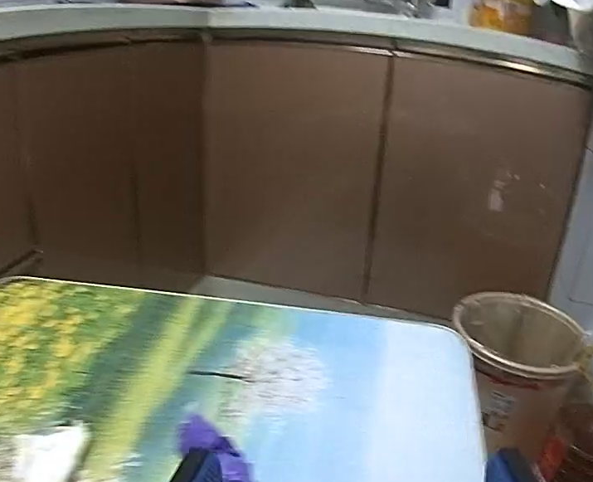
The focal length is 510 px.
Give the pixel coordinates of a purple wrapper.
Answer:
(217, 448)

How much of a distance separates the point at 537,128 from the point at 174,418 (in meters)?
0.969

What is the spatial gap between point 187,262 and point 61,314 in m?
0.783

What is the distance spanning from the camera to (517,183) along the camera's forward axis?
107.5 centimetres

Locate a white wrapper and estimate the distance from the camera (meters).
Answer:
(51, 462), 0.318 meters

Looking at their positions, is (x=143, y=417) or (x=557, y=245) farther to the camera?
(x=557, y=245)

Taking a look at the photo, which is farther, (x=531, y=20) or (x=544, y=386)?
(x=531, y=20)

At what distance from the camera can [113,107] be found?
0.903 metres

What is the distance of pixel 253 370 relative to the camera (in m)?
0.450

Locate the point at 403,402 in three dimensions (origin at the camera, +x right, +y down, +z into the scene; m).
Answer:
(0.090, 0.137, 0.412)

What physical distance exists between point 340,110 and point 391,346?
2.539 ft

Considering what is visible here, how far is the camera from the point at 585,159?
978 mm

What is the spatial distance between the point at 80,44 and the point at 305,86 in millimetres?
540

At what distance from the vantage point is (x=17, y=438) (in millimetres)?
350

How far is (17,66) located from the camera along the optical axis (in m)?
0.651

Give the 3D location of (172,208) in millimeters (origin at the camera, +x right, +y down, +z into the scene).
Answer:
(-297, -82, 1196)

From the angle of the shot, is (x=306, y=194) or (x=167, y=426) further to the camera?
(x=306, y=194)

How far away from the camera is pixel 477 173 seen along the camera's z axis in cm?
109.8

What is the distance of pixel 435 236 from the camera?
1183 mm
